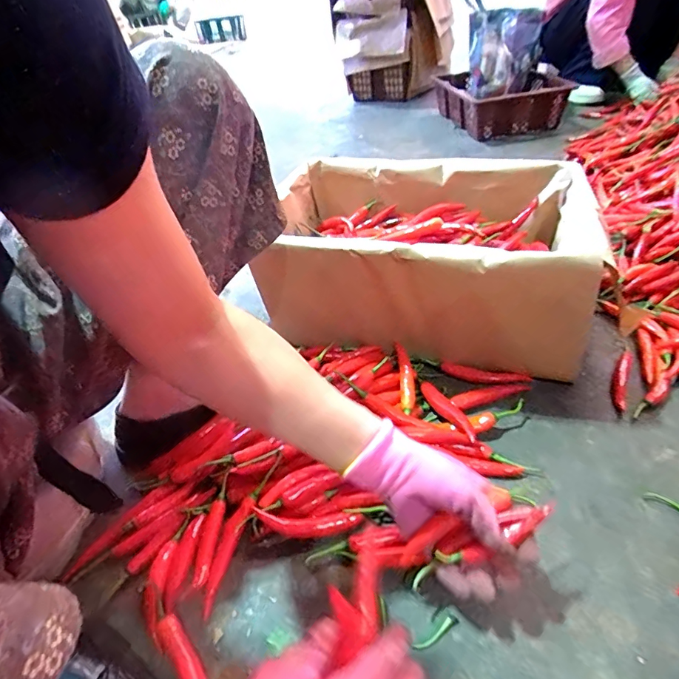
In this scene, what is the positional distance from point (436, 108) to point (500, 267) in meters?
1.682

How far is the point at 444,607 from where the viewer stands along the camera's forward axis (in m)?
0.440

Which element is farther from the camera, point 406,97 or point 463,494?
point 406,97

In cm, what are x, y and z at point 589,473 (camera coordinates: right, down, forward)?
(29.5, 15.8, 54.1)

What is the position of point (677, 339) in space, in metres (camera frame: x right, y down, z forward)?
(0.492, 0.001, 0.666)

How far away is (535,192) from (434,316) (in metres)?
0.287

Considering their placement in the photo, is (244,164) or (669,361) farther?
(669,361)

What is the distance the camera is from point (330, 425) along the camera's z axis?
0.392 meters

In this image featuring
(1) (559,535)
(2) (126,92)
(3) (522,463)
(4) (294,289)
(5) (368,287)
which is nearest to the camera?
(2) (126,92)

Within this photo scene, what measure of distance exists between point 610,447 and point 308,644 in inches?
17.36

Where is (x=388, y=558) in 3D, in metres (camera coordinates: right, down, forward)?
(0.051, 0.226, 0.473)

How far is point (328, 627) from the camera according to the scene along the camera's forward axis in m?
0.317

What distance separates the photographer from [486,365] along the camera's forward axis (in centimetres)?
66.4

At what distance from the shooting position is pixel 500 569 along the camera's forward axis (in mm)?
398

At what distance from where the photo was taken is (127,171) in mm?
230

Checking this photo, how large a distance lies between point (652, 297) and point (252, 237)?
0.684 metres

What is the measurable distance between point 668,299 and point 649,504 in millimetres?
407

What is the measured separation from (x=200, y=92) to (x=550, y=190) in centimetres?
61.0

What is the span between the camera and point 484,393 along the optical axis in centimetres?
64.0

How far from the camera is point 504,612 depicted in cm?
43.4

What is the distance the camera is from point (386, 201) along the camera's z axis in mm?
840

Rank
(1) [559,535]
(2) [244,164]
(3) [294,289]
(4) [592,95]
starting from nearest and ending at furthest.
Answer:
(2) [244,164] < (1) [559,535] < (3) [294,289] < (4) [592,95]

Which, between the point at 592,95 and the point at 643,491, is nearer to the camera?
the point at 643,491
